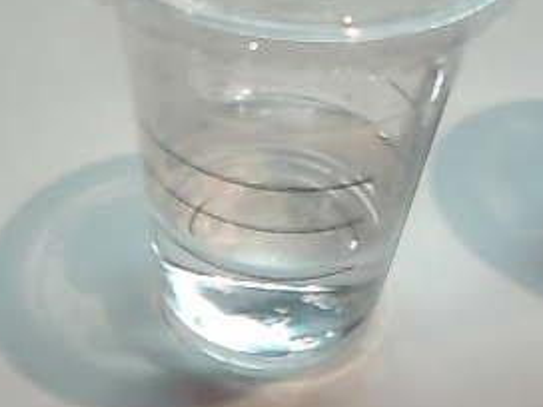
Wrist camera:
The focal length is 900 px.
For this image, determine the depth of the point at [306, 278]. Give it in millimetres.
226 mm
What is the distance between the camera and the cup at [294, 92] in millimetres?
176 mm
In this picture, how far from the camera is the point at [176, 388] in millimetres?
251 mm
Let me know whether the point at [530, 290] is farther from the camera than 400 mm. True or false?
false
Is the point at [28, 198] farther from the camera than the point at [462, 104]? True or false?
false
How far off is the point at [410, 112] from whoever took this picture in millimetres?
193 mm
